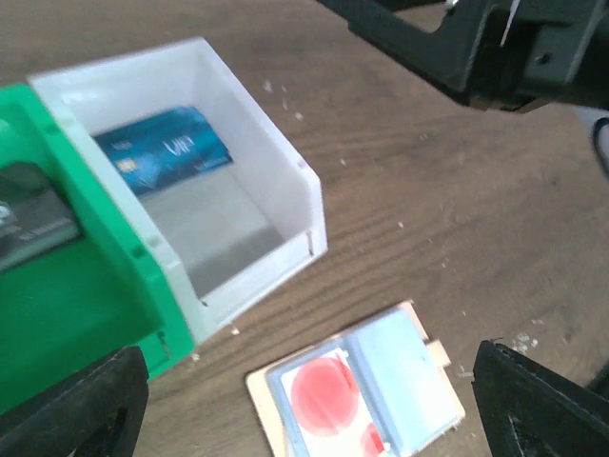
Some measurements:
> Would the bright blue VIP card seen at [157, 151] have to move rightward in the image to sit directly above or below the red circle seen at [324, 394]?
Yes.
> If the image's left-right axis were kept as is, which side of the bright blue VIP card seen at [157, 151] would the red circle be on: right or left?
Right.
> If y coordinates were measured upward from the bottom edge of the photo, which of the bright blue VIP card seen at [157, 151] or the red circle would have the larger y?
The bright blue VIP card.
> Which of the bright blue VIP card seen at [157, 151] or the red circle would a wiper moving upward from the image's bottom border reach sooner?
The red circle.
